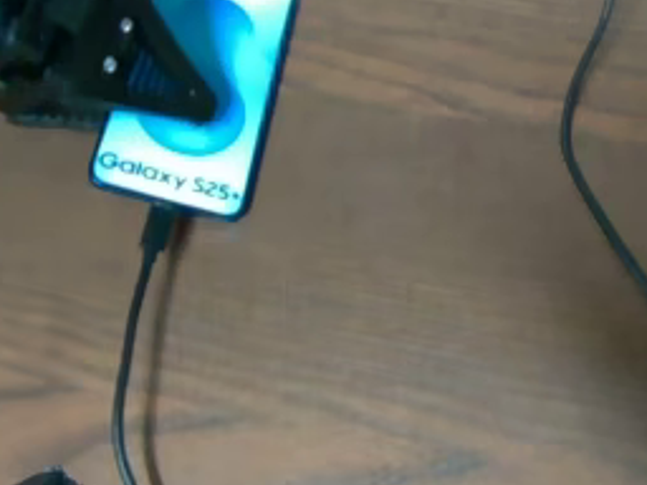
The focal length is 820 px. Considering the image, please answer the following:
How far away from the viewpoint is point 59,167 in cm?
46.5

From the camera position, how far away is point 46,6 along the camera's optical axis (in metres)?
0.36

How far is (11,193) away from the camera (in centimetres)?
46.2

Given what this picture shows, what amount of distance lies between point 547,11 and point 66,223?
28.6 cm

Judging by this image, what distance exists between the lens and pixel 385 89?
0.46m

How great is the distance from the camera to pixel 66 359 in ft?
1.36

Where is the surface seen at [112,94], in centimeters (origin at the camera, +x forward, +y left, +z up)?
(38.7, 9.0, 6.5)

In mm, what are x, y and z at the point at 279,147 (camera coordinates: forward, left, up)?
(449, 21, 50)

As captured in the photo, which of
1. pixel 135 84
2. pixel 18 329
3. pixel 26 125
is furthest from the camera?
pixel 26 125

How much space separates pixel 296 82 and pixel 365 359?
0.546 feet

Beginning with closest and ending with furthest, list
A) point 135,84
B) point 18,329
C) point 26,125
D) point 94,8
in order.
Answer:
point 94,8
point 135,84
point 18,329
point 26,125

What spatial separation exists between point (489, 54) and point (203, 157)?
6.55 inches

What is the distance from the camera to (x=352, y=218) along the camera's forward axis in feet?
1.39

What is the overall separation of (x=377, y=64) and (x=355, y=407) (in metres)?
0.20

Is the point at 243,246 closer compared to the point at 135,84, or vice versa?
the point at 135,84

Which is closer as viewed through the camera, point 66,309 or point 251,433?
point 251,433

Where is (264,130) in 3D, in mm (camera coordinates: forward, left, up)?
(450, 29, 60)

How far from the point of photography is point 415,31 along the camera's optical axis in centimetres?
47.0

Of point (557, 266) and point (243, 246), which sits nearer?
point (557, 266)

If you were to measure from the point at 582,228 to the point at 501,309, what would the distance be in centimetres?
6.1

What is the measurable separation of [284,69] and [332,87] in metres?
0.03

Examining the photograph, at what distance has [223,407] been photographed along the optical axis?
39.3 cm

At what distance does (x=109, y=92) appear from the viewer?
38.6cm
